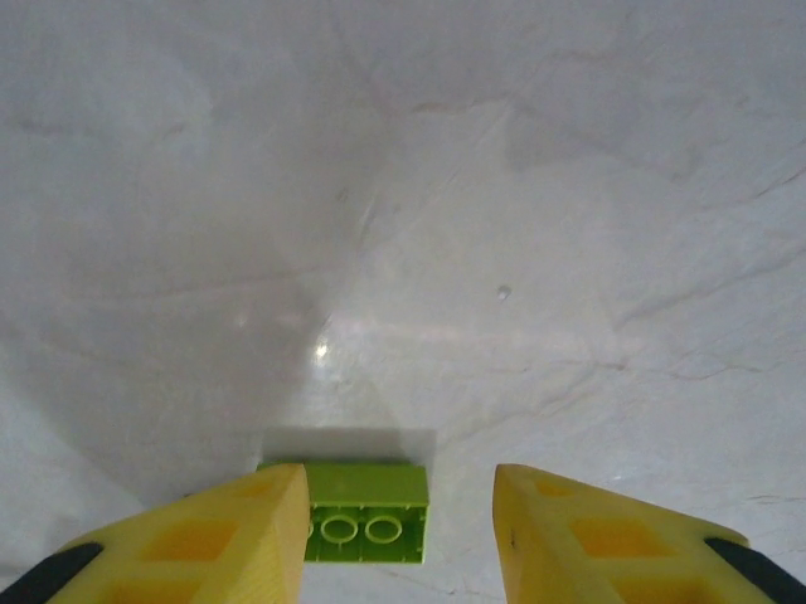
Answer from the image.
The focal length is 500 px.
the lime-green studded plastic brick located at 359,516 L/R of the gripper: Left
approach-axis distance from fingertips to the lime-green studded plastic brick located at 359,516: 0.06 m
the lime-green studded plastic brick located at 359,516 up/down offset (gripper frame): 0.07 m down
